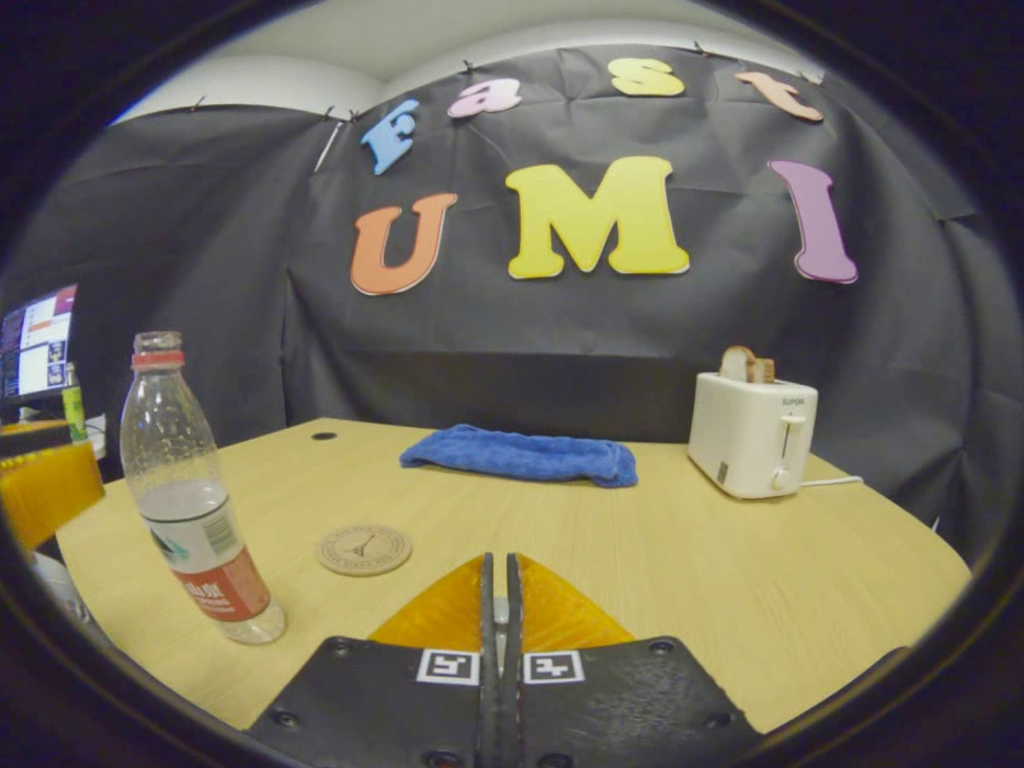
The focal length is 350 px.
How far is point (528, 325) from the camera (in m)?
0.69
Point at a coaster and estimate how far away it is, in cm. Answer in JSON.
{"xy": [364, 549], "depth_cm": 28.2}
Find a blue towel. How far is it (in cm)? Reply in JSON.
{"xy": [520, 454], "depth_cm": 54.8}
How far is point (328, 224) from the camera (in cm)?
85.9
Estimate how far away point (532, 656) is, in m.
0.07
